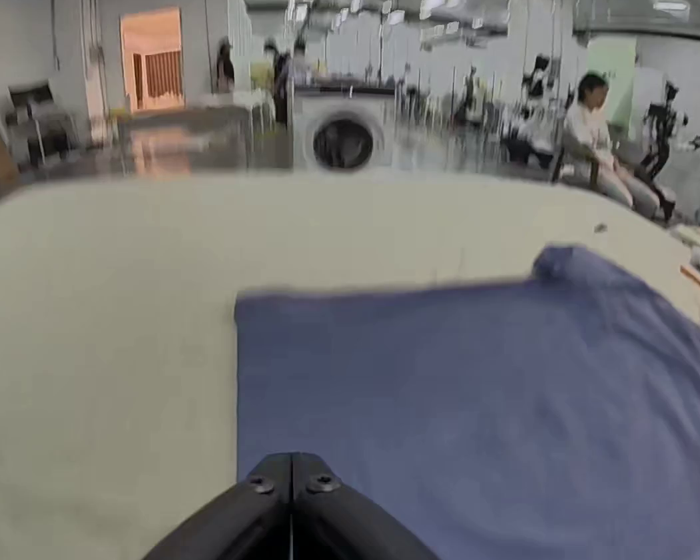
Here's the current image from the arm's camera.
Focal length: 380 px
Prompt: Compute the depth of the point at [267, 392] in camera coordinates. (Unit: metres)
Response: The point at [267, 392] sits about 0.321 metres away.

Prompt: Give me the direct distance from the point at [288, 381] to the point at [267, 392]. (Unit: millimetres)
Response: I get 23 millimetres.

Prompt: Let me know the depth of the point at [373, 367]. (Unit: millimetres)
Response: I'd say 361 millimetres.

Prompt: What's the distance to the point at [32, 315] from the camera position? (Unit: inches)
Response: Depth: 14.6 inches.

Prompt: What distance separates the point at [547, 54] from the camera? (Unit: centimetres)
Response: Depth: 580.3 centimetres.

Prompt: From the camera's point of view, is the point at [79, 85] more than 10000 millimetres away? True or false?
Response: False

